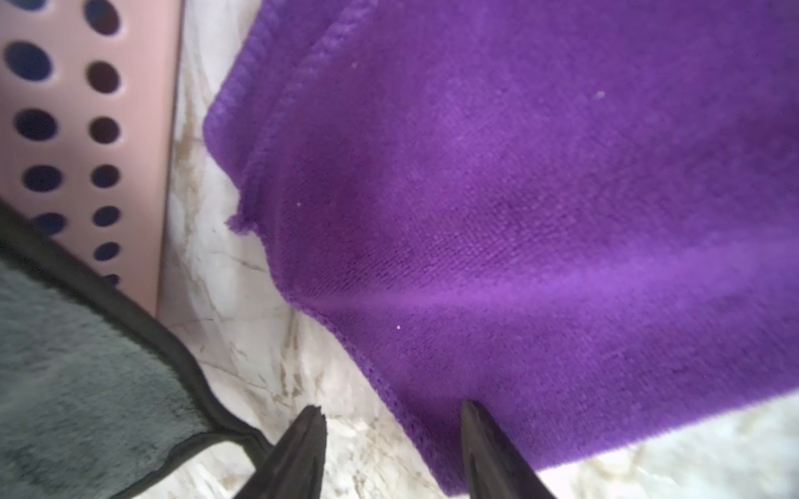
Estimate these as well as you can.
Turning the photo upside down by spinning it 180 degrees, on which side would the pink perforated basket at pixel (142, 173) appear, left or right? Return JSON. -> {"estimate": "right"}
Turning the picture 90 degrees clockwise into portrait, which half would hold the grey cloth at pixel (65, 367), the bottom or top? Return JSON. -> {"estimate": "top"}
